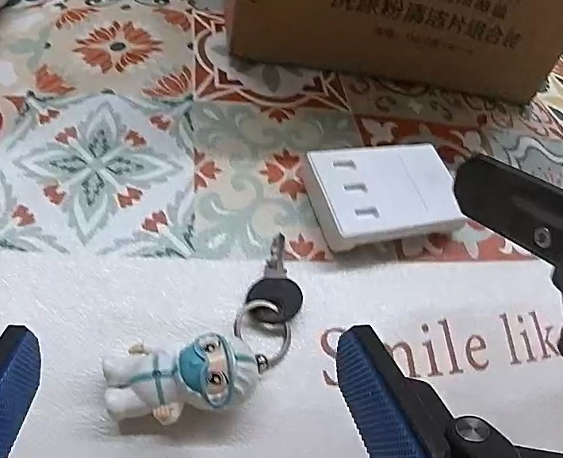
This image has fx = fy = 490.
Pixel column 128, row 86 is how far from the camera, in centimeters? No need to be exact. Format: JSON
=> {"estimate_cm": 25}
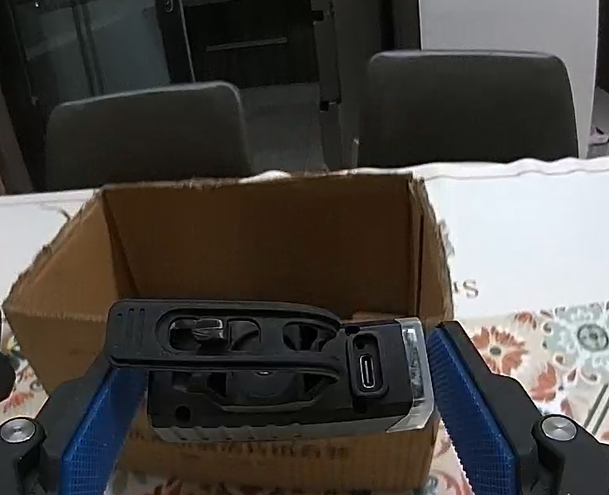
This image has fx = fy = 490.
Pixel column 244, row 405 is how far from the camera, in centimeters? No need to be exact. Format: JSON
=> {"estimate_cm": 11}
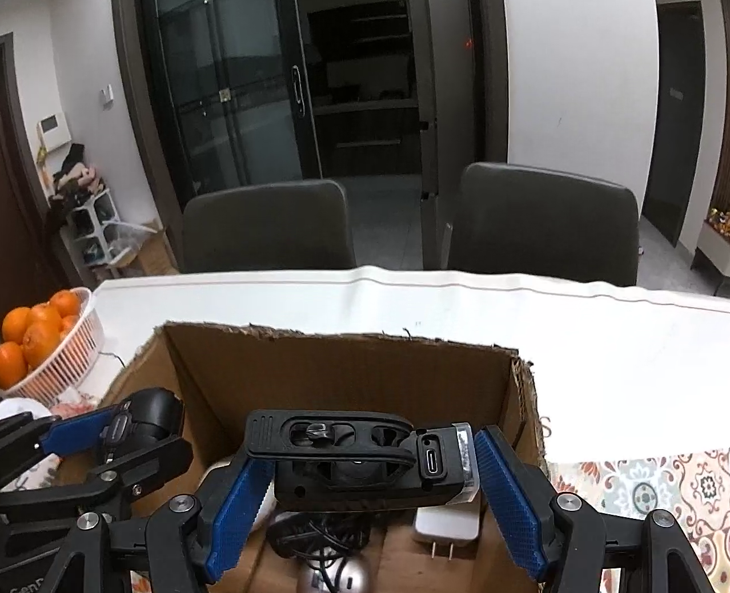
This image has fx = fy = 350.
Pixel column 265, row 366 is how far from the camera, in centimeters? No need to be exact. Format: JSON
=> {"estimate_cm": 21}
